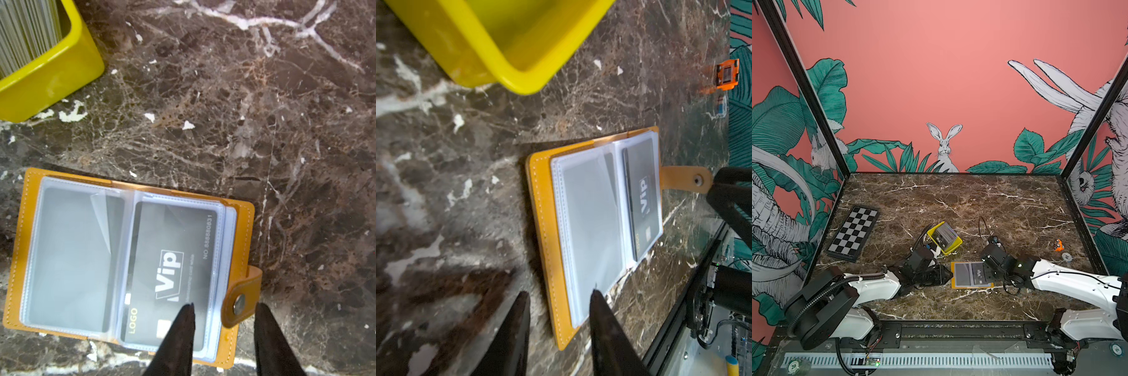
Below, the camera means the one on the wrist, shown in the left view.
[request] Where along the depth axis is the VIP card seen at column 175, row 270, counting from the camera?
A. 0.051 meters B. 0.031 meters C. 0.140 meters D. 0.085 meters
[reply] C
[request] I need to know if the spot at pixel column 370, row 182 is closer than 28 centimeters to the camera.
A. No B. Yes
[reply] B
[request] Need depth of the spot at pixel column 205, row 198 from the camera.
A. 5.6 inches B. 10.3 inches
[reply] A
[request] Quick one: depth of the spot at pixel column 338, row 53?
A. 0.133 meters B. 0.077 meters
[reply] A
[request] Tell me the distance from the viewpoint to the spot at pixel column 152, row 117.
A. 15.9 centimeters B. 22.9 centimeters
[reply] A
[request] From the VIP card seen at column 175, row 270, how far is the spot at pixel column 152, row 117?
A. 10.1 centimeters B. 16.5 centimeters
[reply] A
